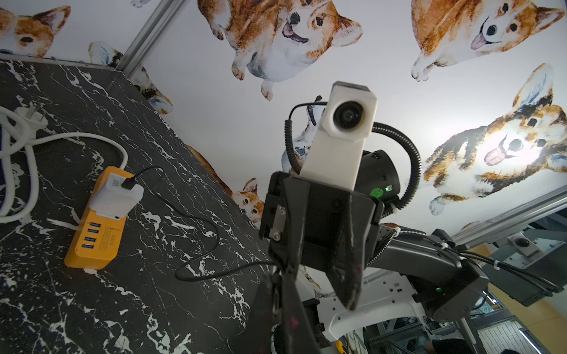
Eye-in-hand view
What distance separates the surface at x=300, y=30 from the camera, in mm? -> 525 millimeters
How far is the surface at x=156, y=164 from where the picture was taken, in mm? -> 489 millimeters
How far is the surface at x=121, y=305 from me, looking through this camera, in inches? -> 11.5 inches
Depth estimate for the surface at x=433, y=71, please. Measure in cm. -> 50.4 centimeters
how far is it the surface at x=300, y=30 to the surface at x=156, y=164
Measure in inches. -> 19.3 inches
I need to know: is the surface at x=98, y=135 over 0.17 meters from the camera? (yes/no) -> yes
